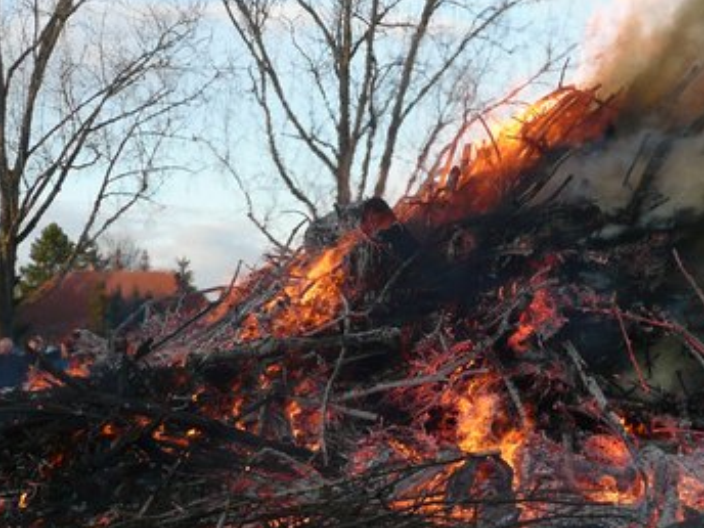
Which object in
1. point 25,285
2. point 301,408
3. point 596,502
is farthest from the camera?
point 25,285

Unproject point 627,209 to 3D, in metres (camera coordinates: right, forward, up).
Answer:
(2.14, 9.35, 0.42)

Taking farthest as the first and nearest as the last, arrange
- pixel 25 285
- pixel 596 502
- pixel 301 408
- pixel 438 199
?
pixel 25 285 > pixel 438 199 > pixel 301 408 > pixel 596 502

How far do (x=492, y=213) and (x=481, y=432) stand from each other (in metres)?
2.06

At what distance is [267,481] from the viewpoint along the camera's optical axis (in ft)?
21.2

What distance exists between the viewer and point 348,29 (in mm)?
22392

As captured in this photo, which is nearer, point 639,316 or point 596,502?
point 596,502

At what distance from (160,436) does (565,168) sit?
13.8ft

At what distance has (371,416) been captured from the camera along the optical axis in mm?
7493

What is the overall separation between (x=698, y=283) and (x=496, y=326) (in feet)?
7.44

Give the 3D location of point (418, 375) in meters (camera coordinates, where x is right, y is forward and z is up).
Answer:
(0.44, 7.94, -0.73)

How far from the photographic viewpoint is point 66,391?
7.07 meters

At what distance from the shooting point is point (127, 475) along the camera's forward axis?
21.6ft

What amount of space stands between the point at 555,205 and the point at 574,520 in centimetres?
338

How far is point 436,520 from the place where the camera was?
6.12 meters

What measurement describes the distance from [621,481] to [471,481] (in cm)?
95

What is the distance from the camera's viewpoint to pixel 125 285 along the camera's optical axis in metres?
61.1

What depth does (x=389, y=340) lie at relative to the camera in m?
8.19

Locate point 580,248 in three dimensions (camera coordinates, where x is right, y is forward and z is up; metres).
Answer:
(1.71, 9.05, 0.12)

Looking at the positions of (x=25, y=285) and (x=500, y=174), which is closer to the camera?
(x=500, y=174)

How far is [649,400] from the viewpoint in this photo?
820 centimetres

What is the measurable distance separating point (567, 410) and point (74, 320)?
2937 centimetres

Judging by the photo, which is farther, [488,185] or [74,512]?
[488,185]
